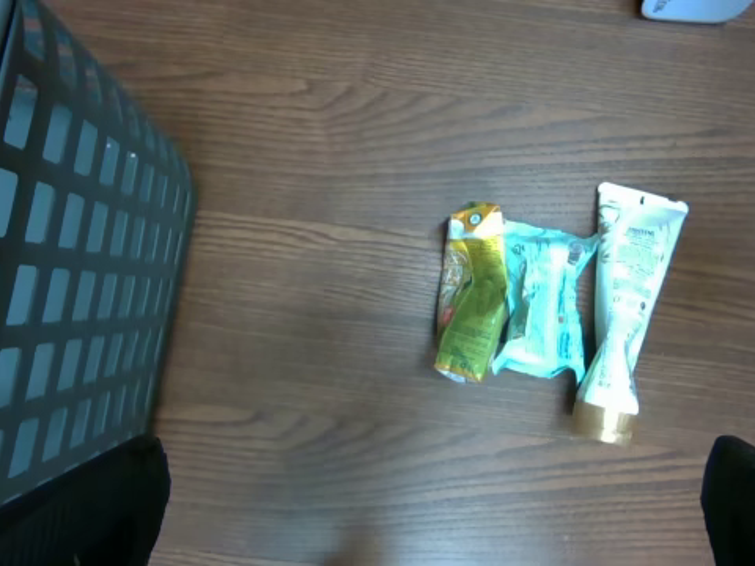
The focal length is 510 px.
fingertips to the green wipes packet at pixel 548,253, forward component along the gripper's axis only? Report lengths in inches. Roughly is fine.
12 inches from the fingertips.
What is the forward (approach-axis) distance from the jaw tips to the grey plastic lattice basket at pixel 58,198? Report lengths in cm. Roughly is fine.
15 centimeters in the pointing direction.
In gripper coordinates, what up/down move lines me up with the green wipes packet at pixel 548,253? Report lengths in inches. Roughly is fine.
You'd move 3 inches down.
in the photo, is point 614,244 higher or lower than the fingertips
Point 614,244 is higher in the photo.
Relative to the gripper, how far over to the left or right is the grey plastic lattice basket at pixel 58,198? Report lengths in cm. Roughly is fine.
About 17 centimeters to the left.
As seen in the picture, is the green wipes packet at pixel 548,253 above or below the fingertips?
In the picture, the green wipes packet at pixel 548,253 is above the fingertips.
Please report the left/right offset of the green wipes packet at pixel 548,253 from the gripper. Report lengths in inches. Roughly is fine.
It's 4 inches to the right.
